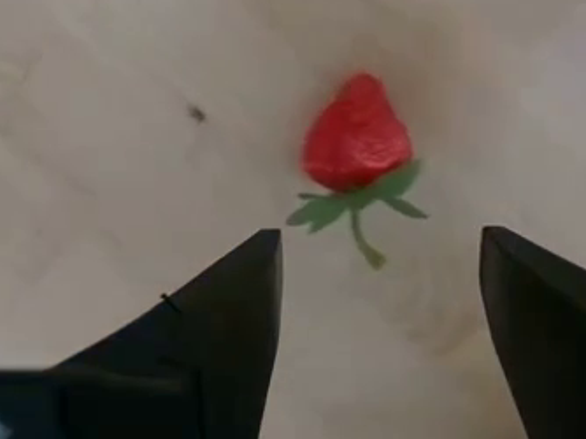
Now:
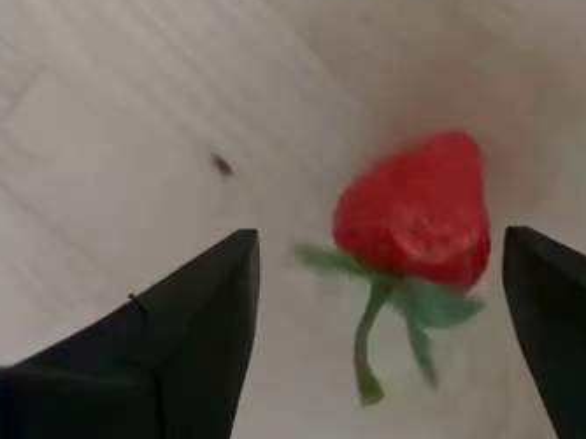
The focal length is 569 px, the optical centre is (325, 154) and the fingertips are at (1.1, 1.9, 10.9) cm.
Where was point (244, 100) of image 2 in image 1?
[214, 61]
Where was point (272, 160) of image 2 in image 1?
[236, 107]
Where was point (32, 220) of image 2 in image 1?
[41, 169]
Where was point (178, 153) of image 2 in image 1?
[162, 108]
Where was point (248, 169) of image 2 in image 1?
[217, 116]
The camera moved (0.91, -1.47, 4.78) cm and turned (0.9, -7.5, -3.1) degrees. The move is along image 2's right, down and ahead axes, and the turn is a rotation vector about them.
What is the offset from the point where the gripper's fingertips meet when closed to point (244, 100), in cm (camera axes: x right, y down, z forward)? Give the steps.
Same point in image 1: (214, 61)
Lens distortion: small
Without the rotation = (214, 61) rotated by (-0.9, 7.5, 3.1) degrees = (295, 68)
Parallax in x = 295 − 244 = 51 px
Pixels from centre = 295 − 325 = -30 px
Depth = (focal length × move right − pixels from centre × move ahead) ÷ parallax = (569 × 0.91 − (-30) × 4.78) ÷ 51 = (517.79 − (-143.4)) ÷ 51 = 661.19 ÷ 51 = 13.0 cm
Right of the camera = (x − centre x) × depth ÷ focal length = (244 − 325) × 13.0 ÷ 569 = -1.9 cm
Down from the camera = (y − centre y) × depth ÷ focal length = (100 − 154) × 13.0 ÷ 569 = -1.2 cm
From the fingertips = (right, down, depth) − fingertips = (-1.9, -1.2, 13.0) − (1.1, 1.9, 10.9) = (-3.0, -3.1, 2.1) cm
Is that point where the fingertips would close? no
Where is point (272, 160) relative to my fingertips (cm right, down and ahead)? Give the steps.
Same point in image 1: (236, 107)
Lens distortion: small
Without the rotation = (236, 107) rotated by (-0.9, 7.5, 3.1) degrees = (314, 114)
Parallax in y = 114 − 160 = -46 px
Pixels from centre = 114 − 154 = -40 px
Depth = (focal length × move down − pixels from centre × move ahead) ÷ parallax = (569 × (-1.47) − (-40) × 4.78) ÷ (-46) = (-836.43 − (-191.2)) ÷ (-46) = -645.23 ÷ (-46) = 14.0 cm
Right of the camera = (x − centre x) × depth ÷ focal length = (272 − 325) × 14.0 ÷ 569 = -1.3 cm
Down from the camera = (y − centre y) × depth ÷ focal length = (160 − 154) × 14.0 ÷ 569 = 0.1 cm
From the fingertips = (right, down, depth) − fingertips = (-1.3, 0.1, 14.0) − (1.1, 1.9, 10.9) = (-2.4, -1.8, 3.1) cm
Is that point where the fingertips would close? no
